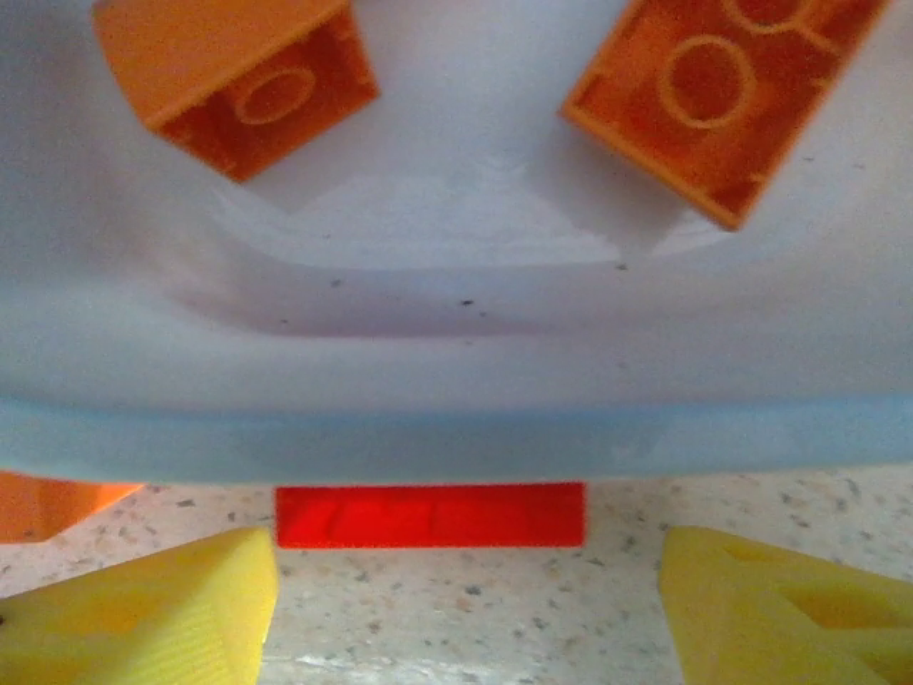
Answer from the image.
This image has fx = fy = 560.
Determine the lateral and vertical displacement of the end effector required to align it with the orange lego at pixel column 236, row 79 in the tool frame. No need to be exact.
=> It's 0.03 m to the left and 0.07 m up in the gripper's frame.
